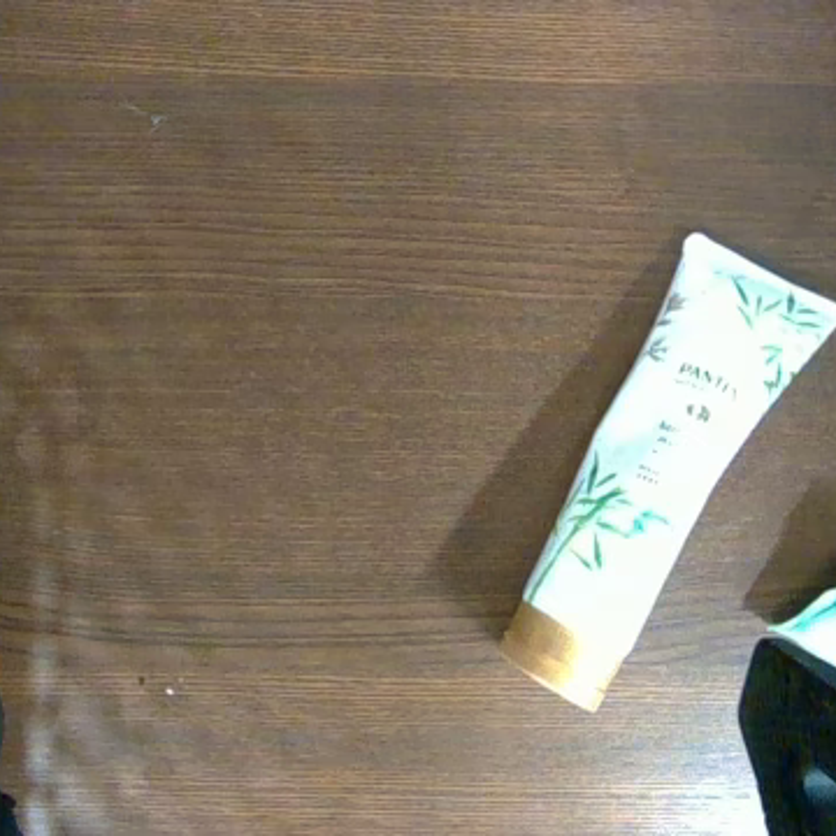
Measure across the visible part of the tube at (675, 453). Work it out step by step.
Real size ≈ 21.1 cm
Edge pixels: (555, 691), (768, 273)
Size in the image = √((768 − 555)² + (691 − 273)²) = 469 px
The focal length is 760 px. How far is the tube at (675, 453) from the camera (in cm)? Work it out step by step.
Depth = focal length × real size / size in the image = 760 × 21.1 / 469 = 34.2 cm
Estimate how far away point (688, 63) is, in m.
0.361
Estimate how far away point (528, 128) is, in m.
0.360
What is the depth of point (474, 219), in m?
0.358
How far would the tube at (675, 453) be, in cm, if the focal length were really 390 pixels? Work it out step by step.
Depth = focal length × real size / size in the image = 390 × 21.1 / 469 = 17.5 cm
